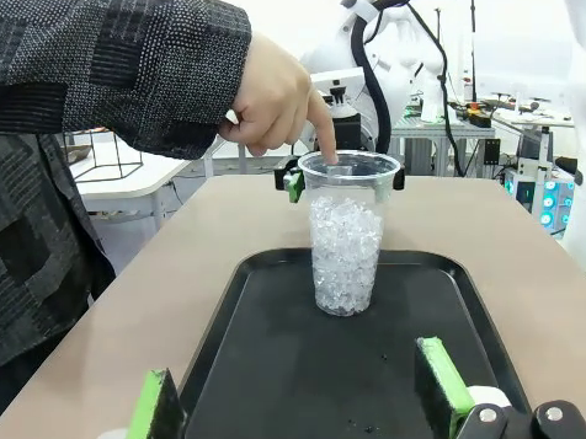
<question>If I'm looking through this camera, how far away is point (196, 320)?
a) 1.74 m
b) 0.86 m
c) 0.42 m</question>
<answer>c) 0.42 m</answer>
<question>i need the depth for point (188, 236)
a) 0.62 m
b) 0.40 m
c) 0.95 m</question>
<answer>a) 0.62 m</answer>
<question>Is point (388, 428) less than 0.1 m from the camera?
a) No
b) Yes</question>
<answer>a) No</answer>
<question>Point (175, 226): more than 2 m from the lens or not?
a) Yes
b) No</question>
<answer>b) No</answer>
